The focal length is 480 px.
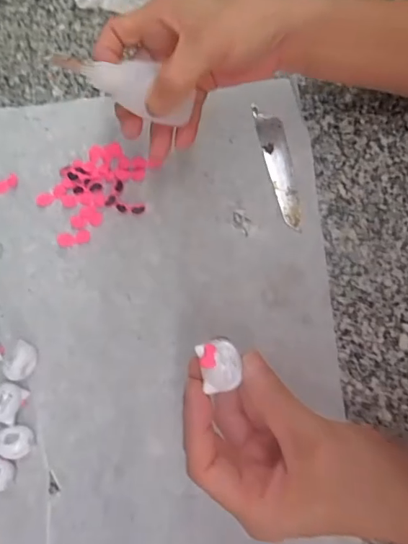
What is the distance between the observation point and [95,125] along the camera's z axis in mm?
379

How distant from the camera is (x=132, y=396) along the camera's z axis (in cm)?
35.4

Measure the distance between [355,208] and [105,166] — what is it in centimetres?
19.8

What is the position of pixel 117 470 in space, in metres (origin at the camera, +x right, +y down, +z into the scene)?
(-0.061, 0.138, 0.354)

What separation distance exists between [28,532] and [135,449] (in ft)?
0.299

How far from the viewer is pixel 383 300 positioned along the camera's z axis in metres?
0.355

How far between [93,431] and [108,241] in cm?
13.8

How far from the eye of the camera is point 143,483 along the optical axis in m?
0.353

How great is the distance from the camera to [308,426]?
0.783 feet

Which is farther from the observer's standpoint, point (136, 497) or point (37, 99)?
point (37, 99)

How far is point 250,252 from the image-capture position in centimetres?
36.2

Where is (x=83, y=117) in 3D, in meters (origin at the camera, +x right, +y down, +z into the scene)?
(-0.099, -0.127, 0.381)

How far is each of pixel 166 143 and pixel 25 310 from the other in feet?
0.553

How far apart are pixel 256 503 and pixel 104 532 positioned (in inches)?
6.34

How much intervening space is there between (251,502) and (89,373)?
0.164m

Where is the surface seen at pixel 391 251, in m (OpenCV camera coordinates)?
(0.141, -0.016, 0.359)

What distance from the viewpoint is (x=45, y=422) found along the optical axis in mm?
359

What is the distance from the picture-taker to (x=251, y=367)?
25.1 cm

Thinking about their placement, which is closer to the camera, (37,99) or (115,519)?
(115,519)

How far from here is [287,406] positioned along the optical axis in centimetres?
24.3
